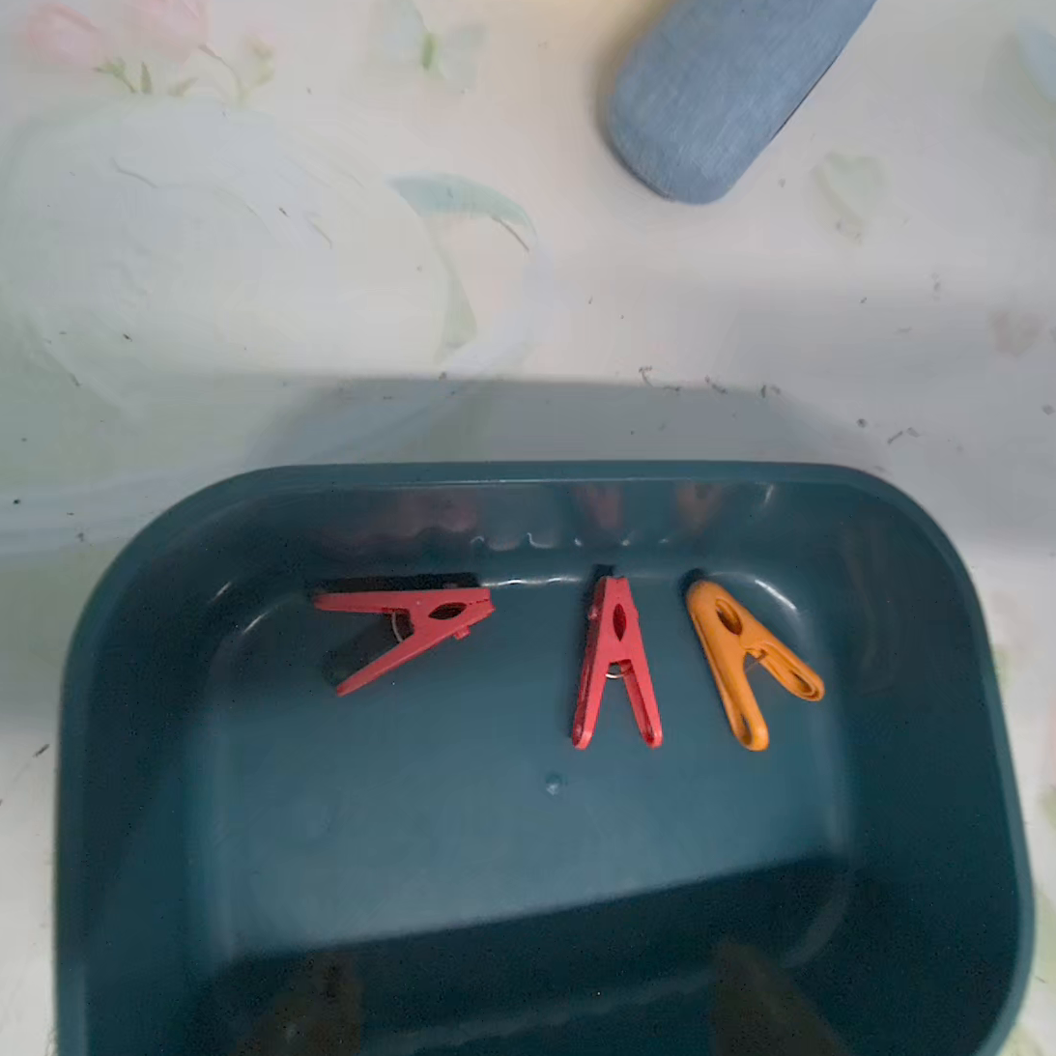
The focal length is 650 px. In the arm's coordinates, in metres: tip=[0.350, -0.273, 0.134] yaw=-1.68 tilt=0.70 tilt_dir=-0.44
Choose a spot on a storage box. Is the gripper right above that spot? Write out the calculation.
Storage box: pixel (429, 853)
Going straight down, the gripper lands at: (436, 829)
Gap right in the picture ≈ -0.002 m
Gap up in the picture ≈ -0.007 m
Picture right, in the arm's axes = (cos(yaw), sin(yaw)) = (cos(-1.68), sin(-1.68)) = (-0.109, -0.994)
Picture up, in the arm's axes = (-sin(yaw), cos(yaw)) = (0.994, -0.109)
Move = gap right * picture right + gap up * picture up = -0.002 * (-0.109, -0.994) + (-0.007) * (0.994, -0.109) = (-0.007, 0.003) m
New position = tip + move = (0.350, -0.273) + (-0.007, 0.003) = (0.343, -0.270) m
Distance to move = sqrt((-0.007)^2 + 0.003^2) = 0.008 m
Lined up (within 0.02 m)? 0.008 < 0.02, so yes
